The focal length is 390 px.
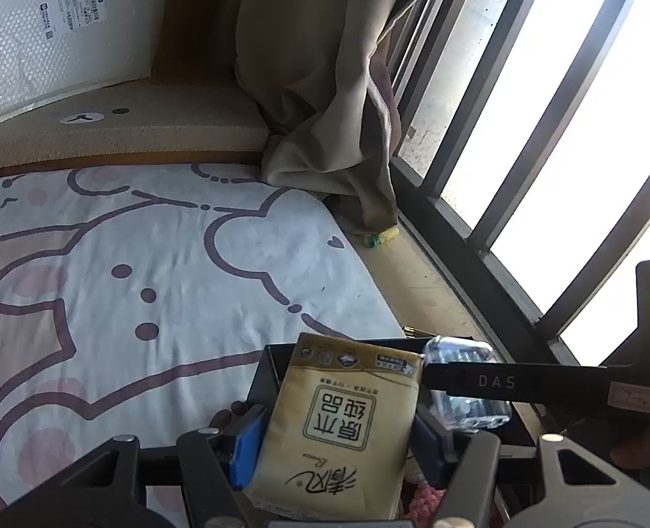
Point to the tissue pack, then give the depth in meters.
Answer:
(340, 428), 0.122 meters

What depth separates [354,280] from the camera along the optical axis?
44.9 centimetres

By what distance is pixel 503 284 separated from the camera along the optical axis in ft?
1.43

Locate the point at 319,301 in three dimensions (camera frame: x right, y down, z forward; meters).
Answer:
(-0.006, 0.039, 0.398)

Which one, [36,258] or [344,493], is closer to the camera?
[344,493]

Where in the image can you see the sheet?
[79,282]

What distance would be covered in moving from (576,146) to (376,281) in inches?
12.96

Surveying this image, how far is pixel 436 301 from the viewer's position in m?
0.56

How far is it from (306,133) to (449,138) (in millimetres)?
211

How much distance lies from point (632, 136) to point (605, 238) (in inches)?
4.84

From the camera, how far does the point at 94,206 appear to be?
16.10 inches

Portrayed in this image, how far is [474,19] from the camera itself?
48.0cm

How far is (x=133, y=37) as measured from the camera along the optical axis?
575 mm

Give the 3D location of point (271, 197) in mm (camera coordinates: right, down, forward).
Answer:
(-74, -93, 534)

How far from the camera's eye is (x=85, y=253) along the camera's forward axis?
348mm

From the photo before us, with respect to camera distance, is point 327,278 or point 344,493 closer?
point 344,493

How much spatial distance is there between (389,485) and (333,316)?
28.2cm

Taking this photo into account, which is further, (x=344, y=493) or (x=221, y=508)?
(x=344, y=493)

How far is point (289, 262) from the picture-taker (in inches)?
17.08
